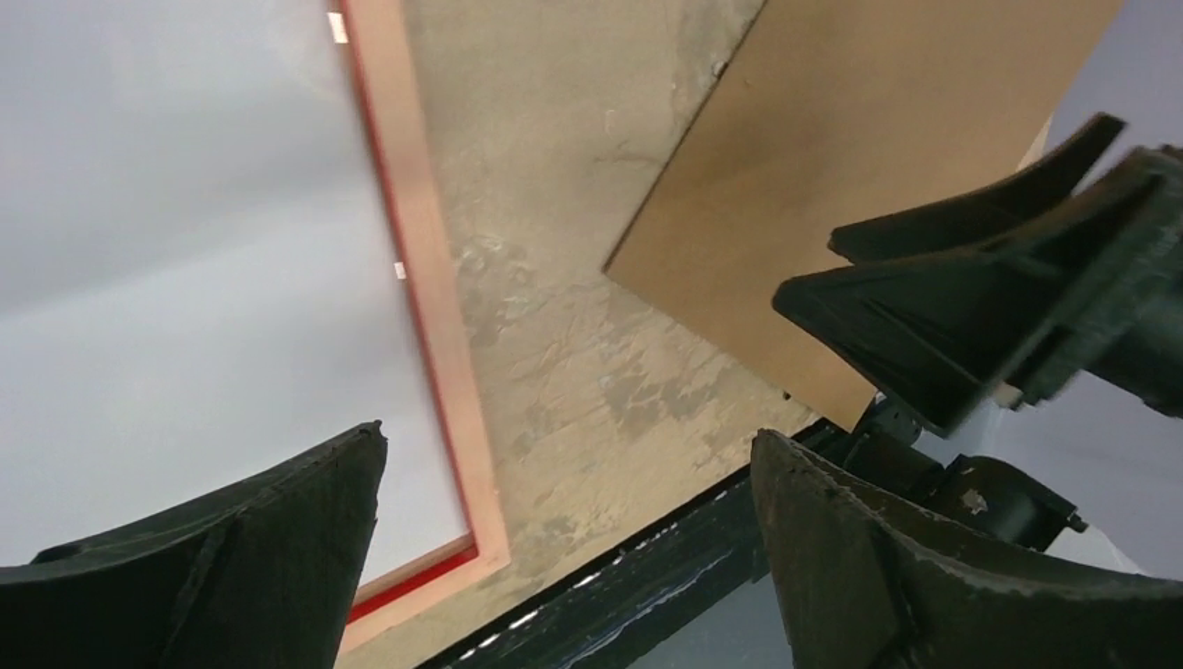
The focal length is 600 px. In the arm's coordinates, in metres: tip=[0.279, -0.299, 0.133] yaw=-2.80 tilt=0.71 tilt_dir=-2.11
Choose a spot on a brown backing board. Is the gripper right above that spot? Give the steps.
Brown backing board: at (880, 103)
Going straight down, the gripper lands at: (418, 302)
Offset right in the picture ≈ 0.281 m
Offset up in the picture ≈ 0.070 m
Picture right, in the arm's axes = (cos(yaw), sin(yaw)) = (cos(-2.80), sin(-2.80)) = (-0.942, -0.335)
Picture up, in the arm's axes = (-sin(yaw), cos(yaw)) = (0.335, -0.942)
Move = offset right × picture right + offset up × picture up = 0.281 × (-0.942, -0.335) + 0.070 × (0.335, -0.942) = (-0.241, -0.160) m
New position = tip + move = (0.279, -0.299) + (-0.241, -0.160) = (0.038, -0.459) m
Length of the move = √((-0.241)² + (-0.160)²) = 0.289 m
Lined up (within 0.02 m)? 0.289 ≥ 0.02, so no
